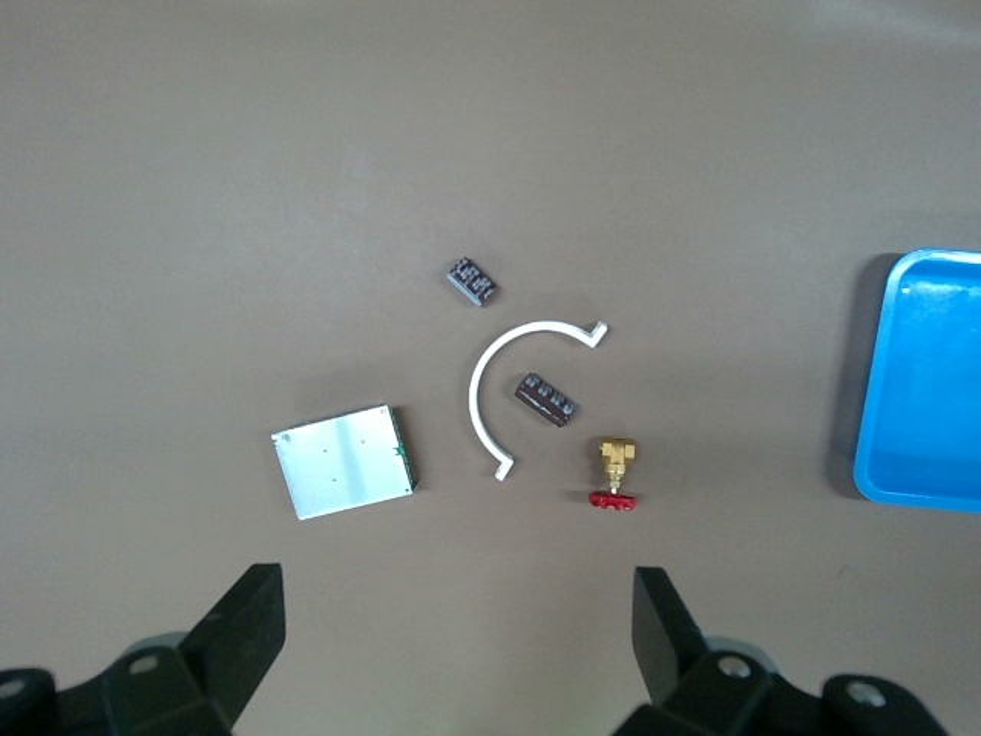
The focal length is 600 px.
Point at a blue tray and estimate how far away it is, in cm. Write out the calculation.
Location: (917, 459)
Endpoints: (917, 250), (917, 505)
Apparent size = 505 − 250 = 255 px
Real size ≈ 25.9 cm
Distance from the camera = focal length × real size ÷ apparent size = 600 × 25.9 ÷ 255 = 60.9 cm
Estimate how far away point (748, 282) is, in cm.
62.2
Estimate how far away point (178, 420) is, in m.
0.66
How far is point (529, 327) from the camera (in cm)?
62.9
